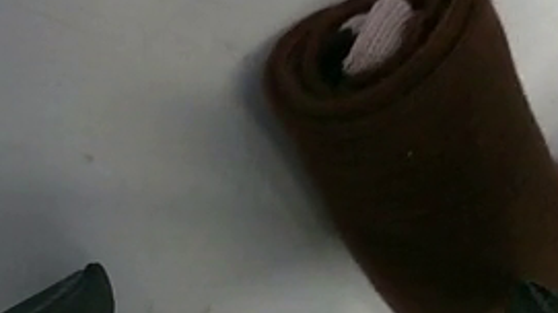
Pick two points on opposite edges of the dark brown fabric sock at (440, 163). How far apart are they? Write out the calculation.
True size ≈ 4.4 cm
Edge pixels: (334, 217), (533, 117)
Size in the image = √((533 − 334)² + (217 − 117)²) = 223 px
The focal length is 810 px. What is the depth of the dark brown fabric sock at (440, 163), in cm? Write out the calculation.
Depth = focal length × true size / size in the image = 810 × 4.4 / 223 = 16.0 cm
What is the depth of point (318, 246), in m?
0.188
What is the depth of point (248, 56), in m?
0.158
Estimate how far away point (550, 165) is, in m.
0.164
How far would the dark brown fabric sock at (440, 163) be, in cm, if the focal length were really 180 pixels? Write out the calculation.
Depth = focal length × true size / size in the image = 180 × 4.4 / 223 = 3.6 cm
